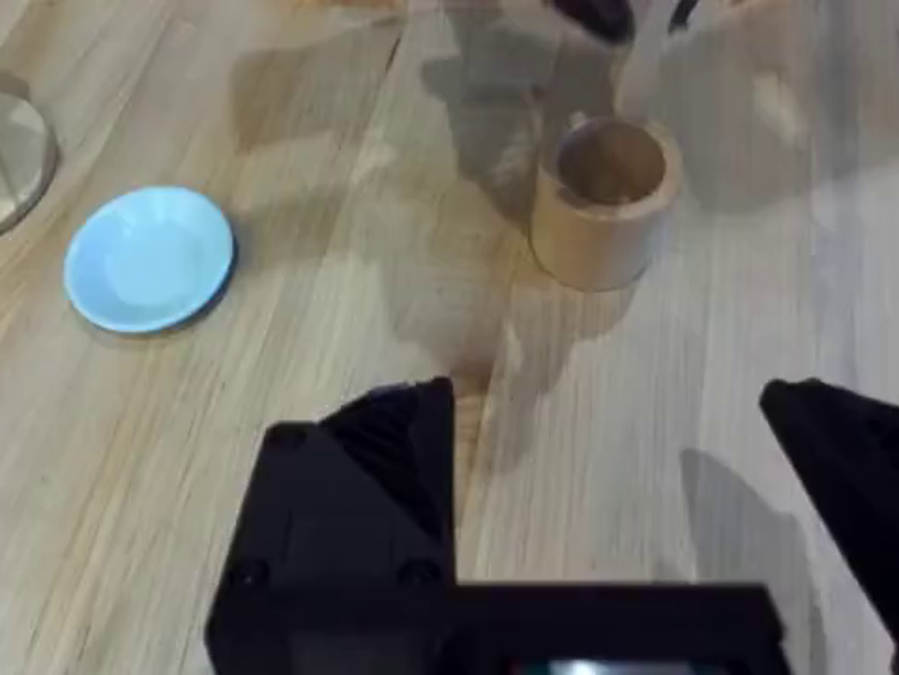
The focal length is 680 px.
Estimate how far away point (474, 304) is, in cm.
31.8
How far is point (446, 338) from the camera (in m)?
0.311
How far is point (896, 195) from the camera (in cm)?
33.4
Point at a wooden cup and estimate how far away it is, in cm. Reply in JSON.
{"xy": [613, 167], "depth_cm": 31.2}
